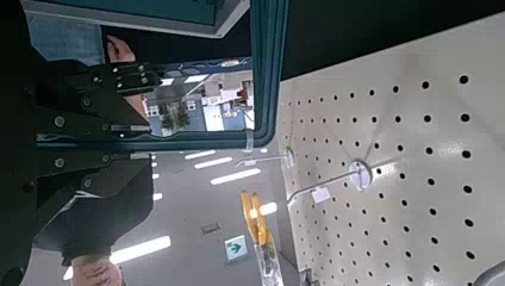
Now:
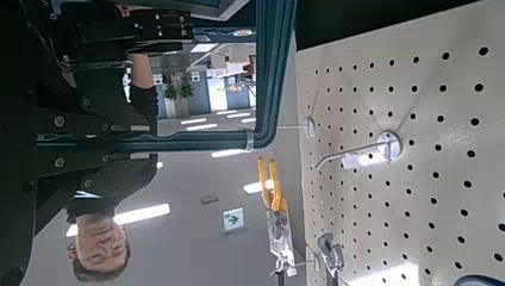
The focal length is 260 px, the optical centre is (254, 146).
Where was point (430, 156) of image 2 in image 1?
[397, 185]
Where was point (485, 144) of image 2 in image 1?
[441, 172]
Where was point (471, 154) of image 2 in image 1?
[431, 182]
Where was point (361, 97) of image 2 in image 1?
[330, 127]
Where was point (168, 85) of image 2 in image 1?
[165, 115]
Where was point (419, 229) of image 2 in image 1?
[398, 258]
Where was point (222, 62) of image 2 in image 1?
[216, 90]
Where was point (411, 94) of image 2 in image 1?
[372, 125]
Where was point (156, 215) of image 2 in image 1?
[156, 249]
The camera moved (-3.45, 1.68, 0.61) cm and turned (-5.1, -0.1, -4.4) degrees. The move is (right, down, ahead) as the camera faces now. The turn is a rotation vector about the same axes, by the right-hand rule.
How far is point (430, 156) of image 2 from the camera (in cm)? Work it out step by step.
In image 1: (397, 185)
Lens distortion: small
Corrected for the turn = (397, 185) rotated by (5.1, 0.1, 4.4) degrees = (393, 172)
Shift in x = 393 - 430 = -37 px
Pixels from centre = 393 - 254 = 139 px
Depth = (focal length * move right - pixels from centre * move ahead) / shift = (260 * (-3.45) - 139 * 0.61) / (-37) = (-897 - 84.79) / (-37) = -981.79 / (-37) = 26.5 cm
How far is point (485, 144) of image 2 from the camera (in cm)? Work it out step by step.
In image 1: (441, 172)
Lens distortion: small
Corrected for the turn = (441, 172) rotated by (5.1, 0.1, 4.4) degrees = (439, 163)
Shift in x = 439 - 485 = -46 px
Pixels from centre = 439 - 254 = 185 px
Depth = (focal length * move right - pixels from centre * move ahead) / shift = (260 * (-3.45) - 185 * 0.61) / (-46) = (-897 - 112.85) / (-46) = -1009.85 / (-46) = 22.0 cm
